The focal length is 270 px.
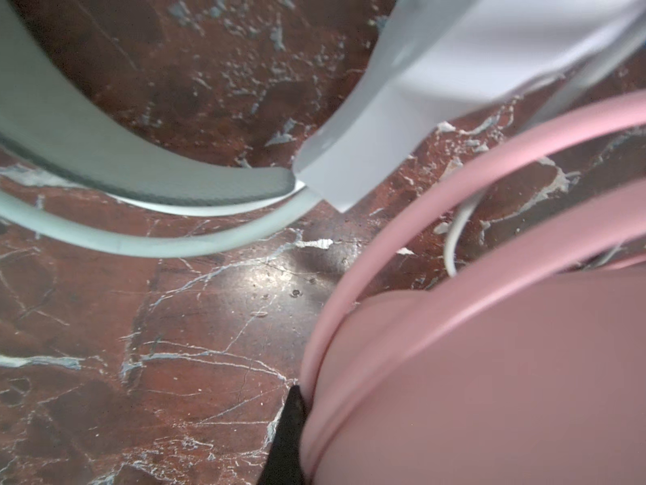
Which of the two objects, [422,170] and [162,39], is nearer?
[162,39]

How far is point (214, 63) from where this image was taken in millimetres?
109

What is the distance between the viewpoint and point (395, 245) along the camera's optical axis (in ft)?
0.225

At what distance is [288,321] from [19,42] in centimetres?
16.2

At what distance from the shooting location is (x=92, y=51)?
0.100 metres

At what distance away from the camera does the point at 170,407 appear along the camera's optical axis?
0.595ft

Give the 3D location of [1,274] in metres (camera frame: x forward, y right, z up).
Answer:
(0.125, -0.157, -0.015)

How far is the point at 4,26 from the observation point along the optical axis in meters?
0.087

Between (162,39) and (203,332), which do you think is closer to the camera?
(162,39)

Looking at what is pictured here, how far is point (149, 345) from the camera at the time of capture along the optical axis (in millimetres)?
158

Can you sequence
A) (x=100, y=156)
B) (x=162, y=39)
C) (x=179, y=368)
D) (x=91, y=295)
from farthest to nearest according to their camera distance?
1. (x=179, y=368)
2. (x=91, y=295)
3. (x=162, y=39)
4. (x=100, y=156)

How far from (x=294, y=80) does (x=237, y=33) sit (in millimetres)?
27

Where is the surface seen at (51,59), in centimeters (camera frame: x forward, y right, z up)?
(9.8, -10.3, 6.5)

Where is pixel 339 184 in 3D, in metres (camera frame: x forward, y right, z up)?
(0.084, 0.005, 0.017)

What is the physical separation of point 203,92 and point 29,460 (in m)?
0.258

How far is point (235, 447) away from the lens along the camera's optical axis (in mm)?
212

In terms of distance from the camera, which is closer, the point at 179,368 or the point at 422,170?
the point at 422,170

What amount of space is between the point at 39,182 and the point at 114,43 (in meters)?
0.066

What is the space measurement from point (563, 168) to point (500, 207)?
4.0 cm

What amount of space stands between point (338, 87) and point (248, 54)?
0.132 ft

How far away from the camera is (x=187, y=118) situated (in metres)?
0.115

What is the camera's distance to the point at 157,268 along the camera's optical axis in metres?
0.140

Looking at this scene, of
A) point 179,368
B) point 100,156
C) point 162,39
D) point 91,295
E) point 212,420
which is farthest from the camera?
point 212,420
